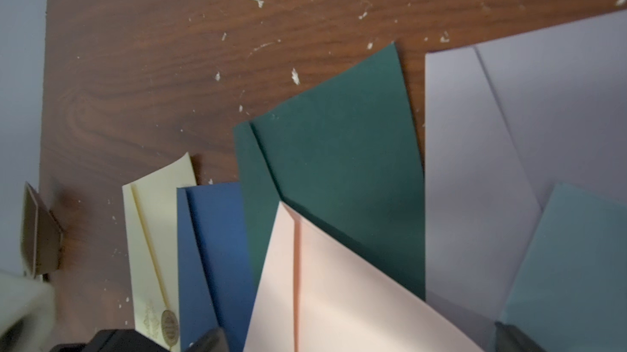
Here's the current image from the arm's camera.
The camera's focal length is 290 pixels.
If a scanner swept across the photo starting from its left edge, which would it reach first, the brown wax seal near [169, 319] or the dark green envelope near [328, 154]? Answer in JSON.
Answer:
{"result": "the brown wax seal"}
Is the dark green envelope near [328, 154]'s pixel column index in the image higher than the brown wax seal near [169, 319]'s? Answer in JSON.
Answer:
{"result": "yes"}
